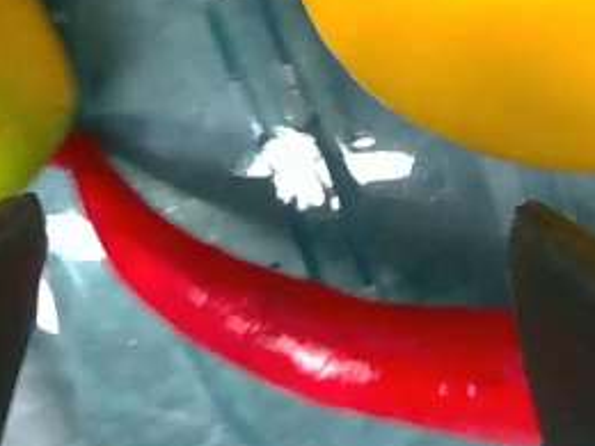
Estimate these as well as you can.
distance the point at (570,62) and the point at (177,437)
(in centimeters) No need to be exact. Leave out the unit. 16
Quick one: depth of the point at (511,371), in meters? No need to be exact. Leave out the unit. 0.17
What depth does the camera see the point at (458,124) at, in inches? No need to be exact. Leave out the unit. 6
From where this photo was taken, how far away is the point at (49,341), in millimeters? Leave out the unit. 241
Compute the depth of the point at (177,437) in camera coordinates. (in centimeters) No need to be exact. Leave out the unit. 25
